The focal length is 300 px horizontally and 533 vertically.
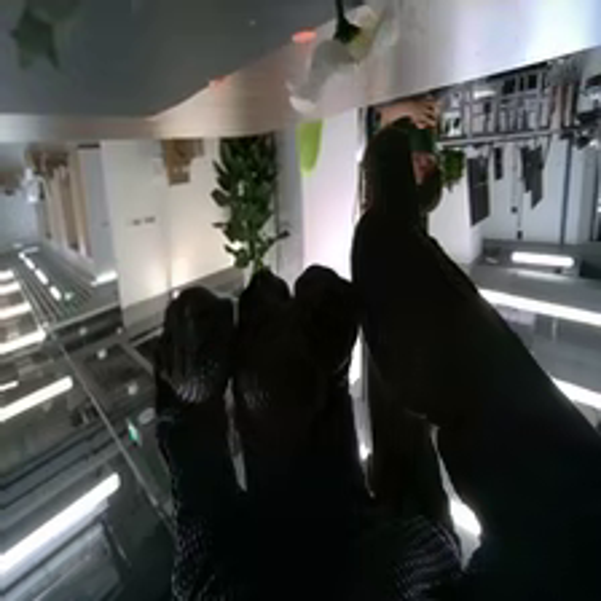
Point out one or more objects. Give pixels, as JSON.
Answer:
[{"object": "white flower", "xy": [323, 79]}]

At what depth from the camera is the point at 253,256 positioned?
2990mm
